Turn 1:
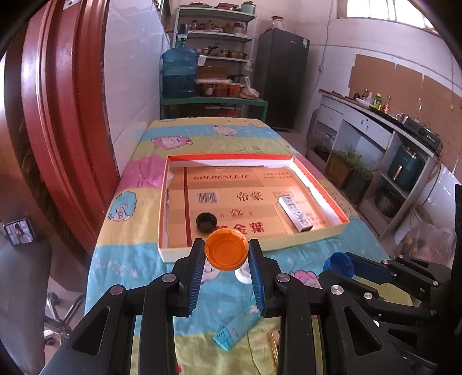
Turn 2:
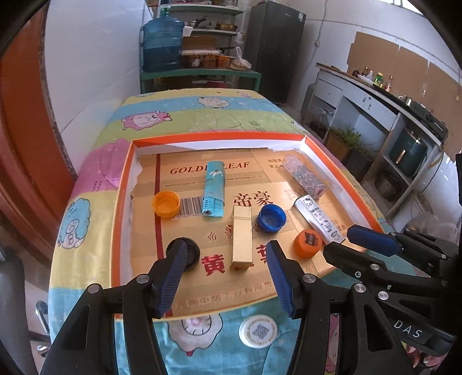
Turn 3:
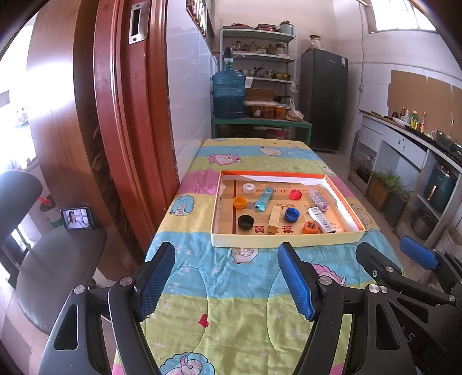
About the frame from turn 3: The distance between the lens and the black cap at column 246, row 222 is 33.1 centimetres.
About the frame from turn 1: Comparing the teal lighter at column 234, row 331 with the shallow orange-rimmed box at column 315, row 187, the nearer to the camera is the teal lighter.
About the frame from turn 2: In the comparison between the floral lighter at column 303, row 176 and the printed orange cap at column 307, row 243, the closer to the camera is the printed orange cap.
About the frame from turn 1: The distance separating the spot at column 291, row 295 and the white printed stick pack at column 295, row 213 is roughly 23.8 centimetres.
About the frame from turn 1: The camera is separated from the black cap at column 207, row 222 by 25.4 centimetres.
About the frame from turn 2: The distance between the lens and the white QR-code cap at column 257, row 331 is 10.9 centimetres.
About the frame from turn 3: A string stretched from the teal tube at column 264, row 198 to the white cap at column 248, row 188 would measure 5.9 centimetres.
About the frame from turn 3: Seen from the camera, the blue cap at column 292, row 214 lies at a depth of 35.5 centimetres.
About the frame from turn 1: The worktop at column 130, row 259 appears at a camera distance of 20.2 centimetres.
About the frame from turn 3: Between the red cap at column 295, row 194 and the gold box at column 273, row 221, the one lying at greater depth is the red cap.
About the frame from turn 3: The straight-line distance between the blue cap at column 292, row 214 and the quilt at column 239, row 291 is 19.9 centimetres.
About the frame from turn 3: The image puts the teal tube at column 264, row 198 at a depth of 38.4 centimetres.
